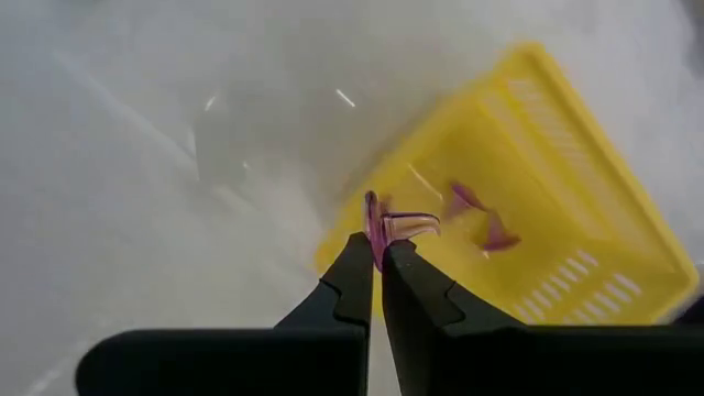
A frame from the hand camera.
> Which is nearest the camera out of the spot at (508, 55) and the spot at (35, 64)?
The spot at (508, 55).
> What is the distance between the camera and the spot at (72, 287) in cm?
17.9cm.
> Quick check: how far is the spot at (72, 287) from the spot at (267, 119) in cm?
13.1cm.
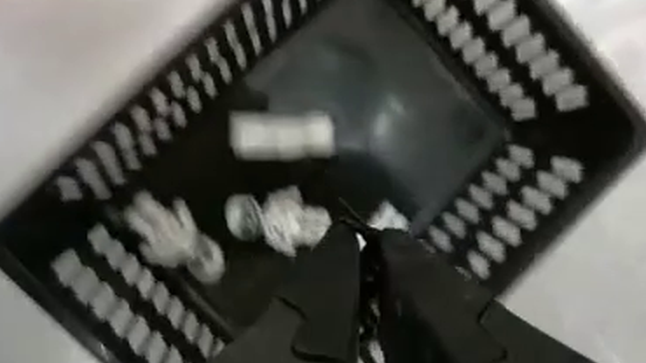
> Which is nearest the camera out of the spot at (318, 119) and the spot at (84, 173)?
The spot at (84, 173).
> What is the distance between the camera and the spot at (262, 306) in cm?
19.9cm.
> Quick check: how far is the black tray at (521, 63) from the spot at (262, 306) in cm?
11.8cm.
